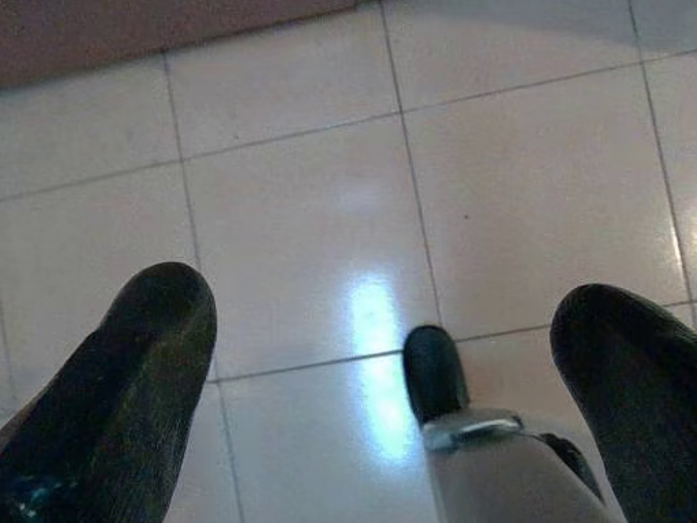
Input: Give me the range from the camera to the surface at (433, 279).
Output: The camera sees the surface at (433, 279) at a depth of 26.4 in.
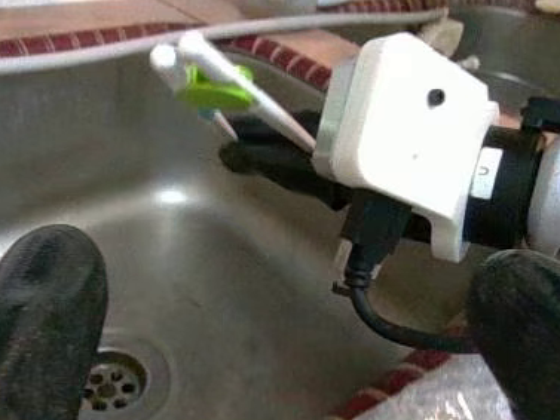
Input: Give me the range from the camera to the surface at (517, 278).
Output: The camera sees the surface at (517, 278) at a depth of 3.6 in.
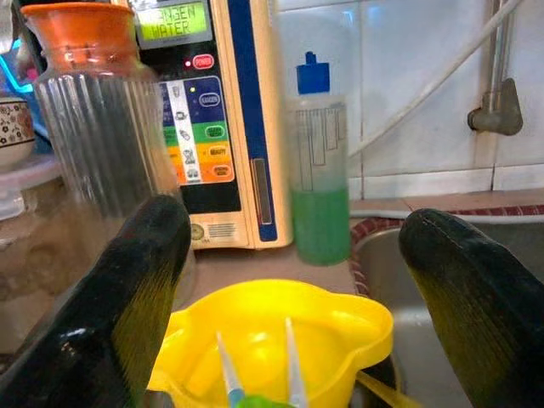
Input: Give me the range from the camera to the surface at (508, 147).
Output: The camera sees the surface at (508, 147) at a depth of 19.2 in.
